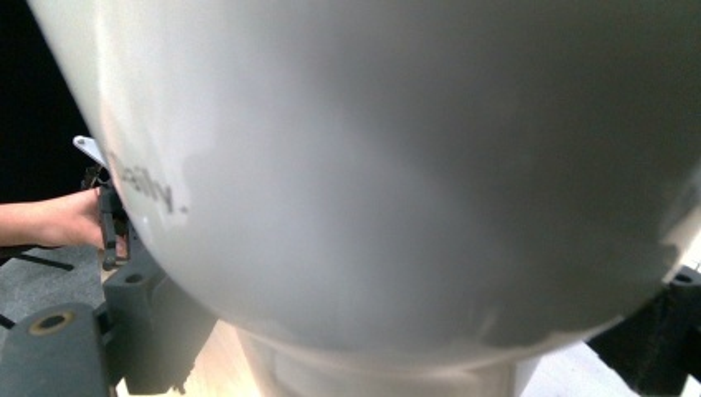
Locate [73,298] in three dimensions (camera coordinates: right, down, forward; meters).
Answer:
(-1.022, 0.372, 1.318)

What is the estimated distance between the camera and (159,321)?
7.0 cm

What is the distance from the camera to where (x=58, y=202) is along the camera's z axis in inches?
14.95

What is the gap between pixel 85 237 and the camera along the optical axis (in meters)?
0.378

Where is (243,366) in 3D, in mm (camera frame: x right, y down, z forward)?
(-90, 143, 304)

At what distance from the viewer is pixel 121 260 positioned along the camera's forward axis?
35.0cm

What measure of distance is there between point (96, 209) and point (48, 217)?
49 mm

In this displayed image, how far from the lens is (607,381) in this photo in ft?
0.835

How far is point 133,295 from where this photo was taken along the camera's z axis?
2.63 inches

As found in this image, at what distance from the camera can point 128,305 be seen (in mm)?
68

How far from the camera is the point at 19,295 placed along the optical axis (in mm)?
1365

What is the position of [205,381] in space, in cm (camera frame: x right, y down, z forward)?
(-11.9, 15.2, 29.6)

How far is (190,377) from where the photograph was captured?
30.0cm
